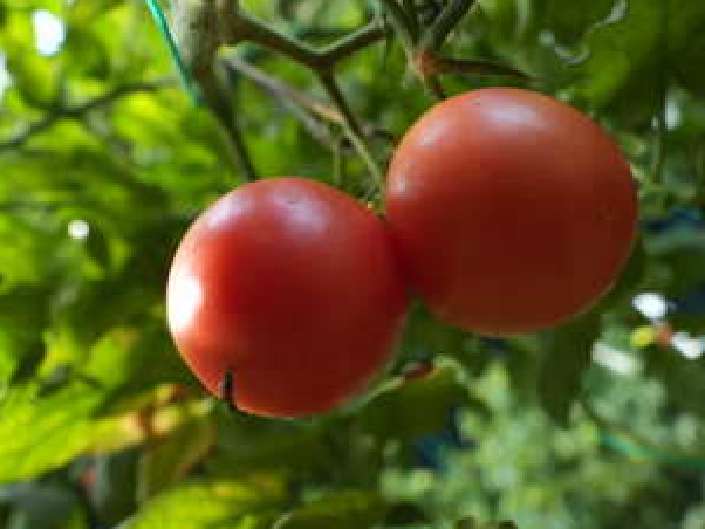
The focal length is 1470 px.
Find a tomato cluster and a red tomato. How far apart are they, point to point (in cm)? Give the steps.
Tomato cluster: at (439, 239), depth ~ 33.9 cm
Red tomato: at (509, 211), depth ~ 33.2 cm
Offset across the image ~ 1.7 cm
Depth offset = 33.9 - 33.2 = 0.7 cm
Straight-line distance = sqrt(offset across the image**2 + depth offset**2) = sqrt(1.7**2 + 0.7**2) = 1.8 cm
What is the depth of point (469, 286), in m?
0.338
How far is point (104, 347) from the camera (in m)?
0.523
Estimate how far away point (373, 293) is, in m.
0.344
